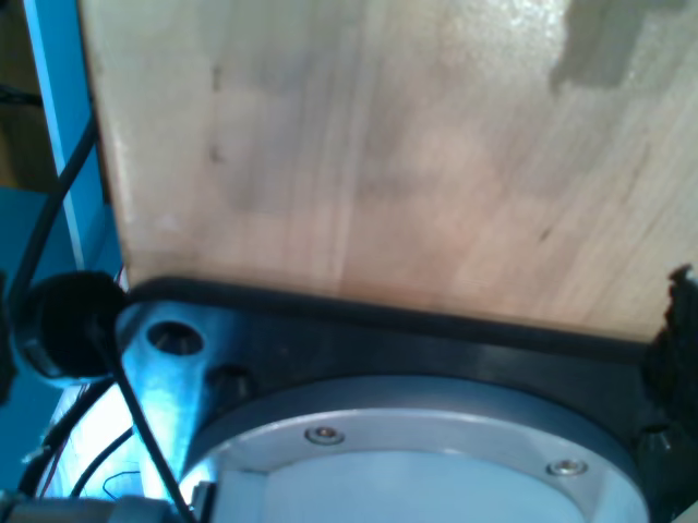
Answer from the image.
Taking depth into account, pixel [122, 327] and pixel [212, 374] are 2.2 cm apart.
The distance from pixel [675, 345] to pixel [695, 461] is 5.3 cm.
The photo places pixel [640, 444] at a depth of 16.0 cm.
The distance from pixel [375, 180] to pixel [460, 50] is 2.7 cm.
Pixel [122, 327] sits 14.0 cm from the camera.
Checking pixel [375, 180] against pixel [695, 461], the one with less depth is pixel [375, 180].
Pixel [675, 345] sits deeper in the scene than pixel [460, 50], by 2.9 cm.
